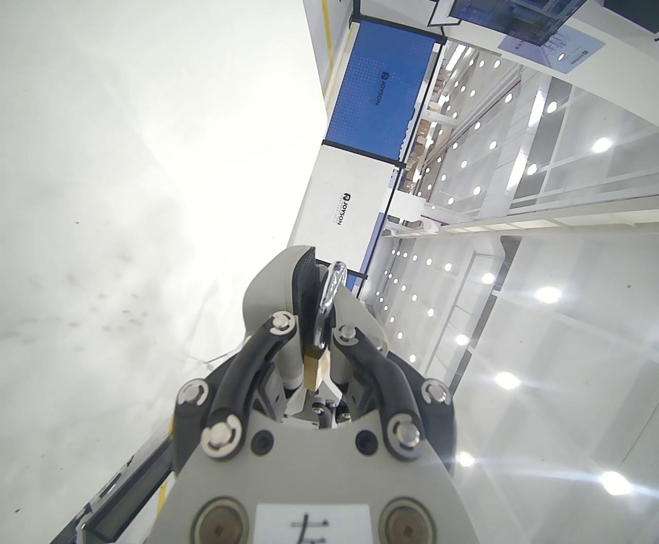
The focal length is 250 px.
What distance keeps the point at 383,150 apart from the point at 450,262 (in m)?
4.198

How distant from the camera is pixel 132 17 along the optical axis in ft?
0.373

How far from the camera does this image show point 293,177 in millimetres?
501

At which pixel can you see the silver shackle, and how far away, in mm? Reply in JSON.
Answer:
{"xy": [330, 294], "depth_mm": 118}

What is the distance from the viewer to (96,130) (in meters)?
0.123

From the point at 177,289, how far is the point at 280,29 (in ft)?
0.976

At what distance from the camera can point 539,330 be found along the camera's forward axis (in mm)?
3784

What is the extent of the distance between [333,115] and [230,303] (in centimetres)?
287.0

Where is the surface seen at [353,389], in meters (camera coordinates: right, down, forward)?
(0.012, 0.042, 0.087)

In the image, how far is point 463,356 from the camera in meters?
4.989

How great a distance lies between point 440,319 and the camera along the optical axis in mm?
5726

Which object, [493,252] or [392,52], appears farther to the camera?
[493,252]

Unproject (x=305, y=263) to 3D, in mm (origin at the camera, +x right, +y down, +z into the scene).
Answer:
(-7, -4, 119)

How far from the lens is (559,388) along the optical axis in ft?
10.931

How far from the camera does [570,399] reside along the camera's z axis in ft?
10.373

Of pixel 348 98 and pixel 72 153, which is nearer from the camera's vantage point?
pixel 72 153

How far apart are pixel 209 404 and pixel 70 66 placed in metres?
0.159

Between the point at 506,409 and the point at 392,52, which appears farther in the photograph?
the point at 506,409
